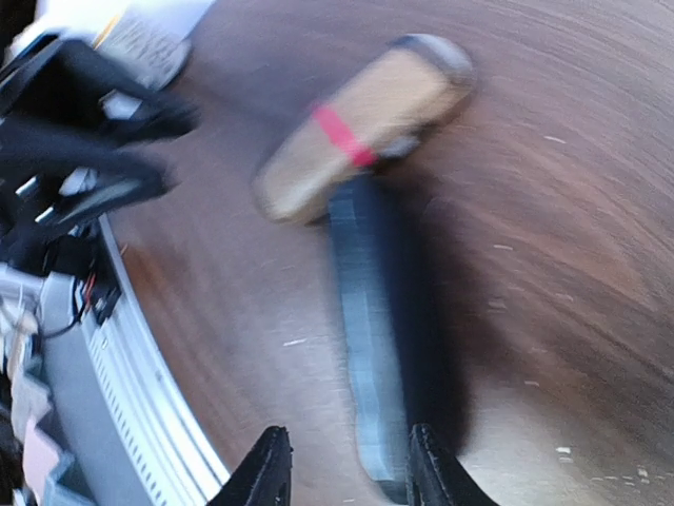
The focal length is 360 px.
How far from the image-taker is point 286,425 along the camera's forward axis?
215mm

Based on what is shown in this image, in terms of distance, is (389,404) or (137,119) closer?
(389,404)

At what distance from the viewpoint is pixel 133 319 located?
330 millimetres

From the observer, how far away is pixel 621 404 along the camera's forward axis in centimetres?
12.7

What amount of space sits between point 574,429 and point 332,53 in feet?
1.039

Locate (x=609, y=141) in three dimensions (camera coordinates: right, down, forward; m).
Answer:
(0.150, -0.061, 0.156)

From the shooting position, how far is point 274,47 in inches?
12.47

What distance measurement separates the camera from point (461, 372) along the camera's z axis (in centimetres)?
17.2

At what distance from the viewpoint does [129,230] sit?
37.6 cm

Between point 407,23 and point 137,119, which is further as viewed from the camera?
point 407,23

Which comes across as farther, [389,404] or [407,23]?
[407,23]

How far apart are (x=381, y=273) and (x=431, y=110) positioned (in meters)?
0.105

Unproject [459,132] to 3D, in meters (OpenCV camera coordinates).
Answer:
(0.072, -0.072, 0.203)

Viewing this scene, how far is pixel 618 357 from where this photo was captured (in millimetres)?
134

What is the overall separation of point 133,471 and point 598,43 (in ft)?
1.809

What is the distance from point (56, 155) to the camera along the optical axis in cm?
10.2

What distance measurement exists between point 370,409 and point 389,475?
29 millimetres

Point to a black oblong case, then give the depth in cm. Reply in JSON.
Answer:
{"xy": [379, 327], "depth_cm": 13.9}
